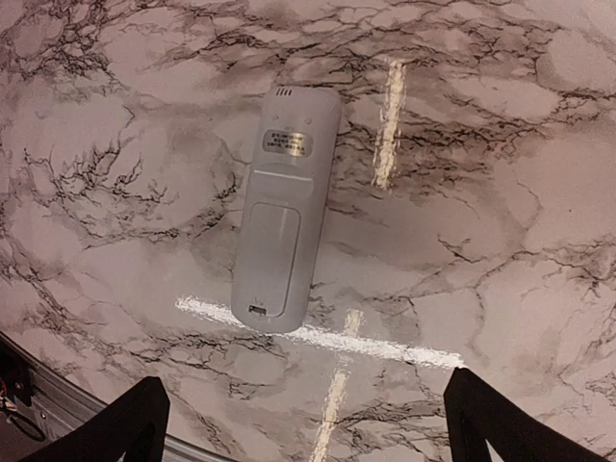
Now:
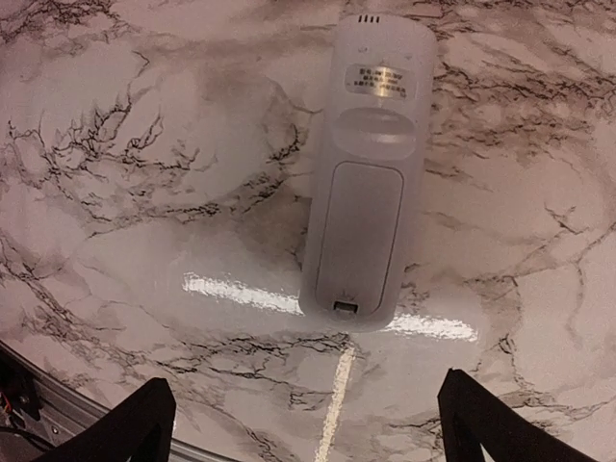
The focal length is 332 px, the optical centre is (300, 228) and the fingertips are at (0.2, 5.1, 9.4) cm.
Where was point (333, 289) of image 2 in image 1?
[248, 295]
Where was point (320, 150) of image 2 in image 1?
[247, 193]
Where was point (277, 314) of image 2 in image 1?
[219, 316]
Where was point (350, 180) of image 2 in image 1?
[262, 216]
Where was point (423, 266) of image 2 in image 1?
[328, 284]
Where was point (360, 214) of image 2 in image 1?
[268, 241]
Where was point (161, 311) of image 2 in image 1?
[135, 310]
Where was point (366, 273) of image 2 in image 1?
[271, 285]
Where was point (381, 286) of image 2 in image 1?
[284, 295]
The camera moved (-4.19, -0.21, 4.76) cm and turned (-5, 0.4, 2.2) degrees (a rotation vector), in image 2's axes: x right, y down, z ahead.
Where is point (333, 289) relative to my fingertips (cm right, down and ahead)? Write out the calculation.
Match in image 1: (248, 295)
Lens distortion: small
Without the rotation = (248, 295) rotated by (5, -0.4, -2.2) degrees = (248, 267)
Parallax in x = 248 - 333 = -85 px
Pixels from centre = 248 - 300 = -52 px
Depth = (focal length · move right - pixels from centre · move ahead) / parallax = (332 · (-4.19) - (-52) · 4.76) / (-85) = (-1391.08 - (-247.52)) / (-85) = -1143.56 / (-85) = 13.5 cm
Right of the camera = (x - centre x) · depth / focal length = (333 - 300) · 13.5 / 332 = 1.3 cm
Down from the camera = (y - centre y) · depth / focal length = (289 - 228) · 13.5 / 332 = 2.5 cm
Offset = (right, down, depth) - fingertips = (1.3, 2.5, 13.5) - (0.2, 5.1, 9.4) = (1.1, -2.6, 4.1) cm
If I closed now, would that point be between the fingertips? no
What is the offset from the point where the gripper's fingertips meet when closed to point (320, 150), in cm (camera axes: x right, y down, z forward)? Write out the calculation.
Match in image 1: (247, 193)
Lens distortion: small
Without the rotation = (247, 193) rotated by (5, -0.4, -2.2) degrees = (242, 165)
Parallax in x = 242 - 320 = -78 px
Pixels from centre = 242 - 300 = -58 px
Depth = (focal length · move right - pixels from centre · move ahead) / parallax = (332 · (-4.19) - (-58) · 4.76) / (-78) = (-1391.08 - (-276.08)) / (-78) = -1115 / (-78) = 14.3 cm
Right of the camera = (x - centre x) · depth / focal length = (320 - 300) · 14.3 / 332 = 0.9 cm
Down from the camera = (y - centre y) · depth / focal length = (150 - 228) · 14.3 / 332 = -3.4 cm
Offset = (right, down, depth) - fingertips = (0.9, -3.4, 14.3) - (0.2, 5.1, 9.4) = (0.7, -8.5, 4.9) cm
If I closed now, would that point be between the fingertips? no
